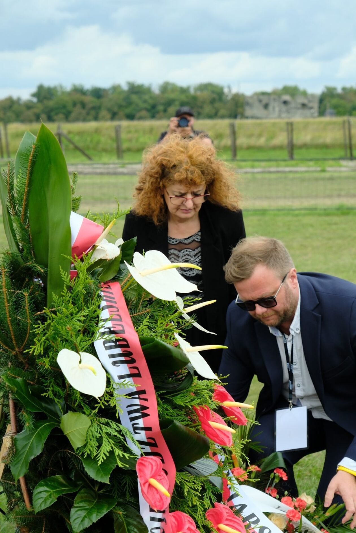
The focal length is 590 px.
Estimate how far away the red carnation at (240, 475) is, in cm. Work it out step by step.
Edges: (232, 469), (247, 479)
Real size: about 5.7 cm
Apparent size = sqrt((247 - 232)^2 + (479 - 469)^2) = 18 px
Distance = focal length * real size / apparent size = 590 * 5.7 / 18 = 186.8 cm
